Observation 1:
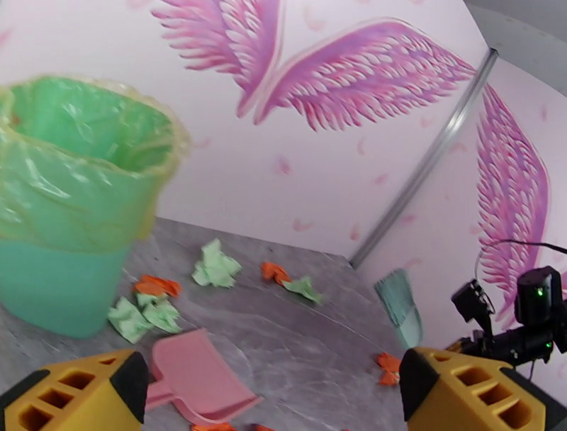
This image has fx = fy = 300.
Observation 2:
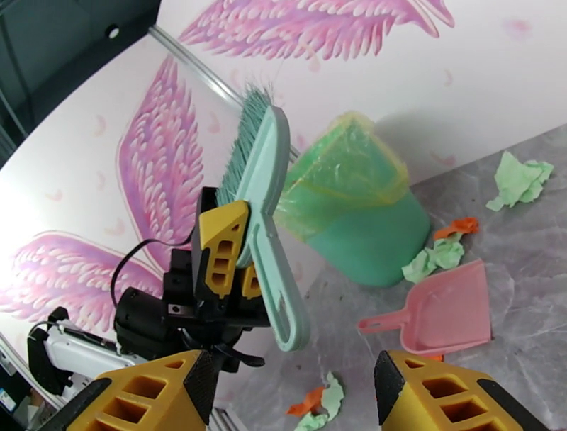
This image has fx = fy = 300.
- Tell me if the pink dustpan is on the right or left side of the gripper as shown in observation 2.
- Right
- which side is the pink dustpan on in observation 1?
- Left
